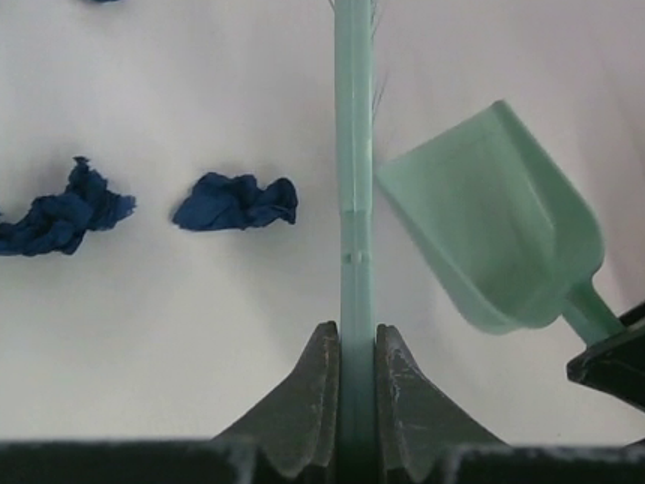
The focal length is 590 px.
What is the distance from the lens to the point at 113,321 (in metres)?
0.380

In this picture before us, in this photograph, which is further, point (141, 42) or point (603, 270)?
point (603, 270)

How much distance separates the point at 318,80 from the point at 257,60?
52mm

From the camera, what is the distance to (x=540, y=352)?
48.2 centimetres

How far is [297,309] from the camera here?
42.3 cm

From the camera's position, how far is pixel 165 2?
470 mm

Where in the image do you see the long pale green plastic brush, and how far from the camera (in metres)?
(356,131), 0.156 metres

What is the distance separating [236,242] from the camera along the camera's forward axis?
1.391ft

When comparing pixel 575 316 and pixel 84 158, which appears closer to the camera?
pixel 575 316

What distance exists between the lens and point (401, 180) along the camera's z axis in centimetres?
34.7

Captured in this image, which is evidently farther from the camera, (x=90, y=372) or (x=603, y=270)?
(x=603, y=270)

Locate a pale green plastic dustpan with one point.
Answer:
(492, 236)

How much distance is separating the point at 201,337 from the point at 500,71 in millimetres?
388

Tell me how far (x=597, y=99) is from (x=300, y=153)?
1.160ft

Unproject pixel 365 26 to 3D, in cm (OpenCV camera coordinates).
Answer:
(1.2, -5.8, 15.9)

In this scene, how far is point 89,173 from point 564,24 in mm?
518

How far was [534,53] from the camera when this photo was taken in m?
0.598

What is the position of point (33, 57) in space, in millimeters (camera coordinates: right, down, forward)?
(-196, -125, 420)

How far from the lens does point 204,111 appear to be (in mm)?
450
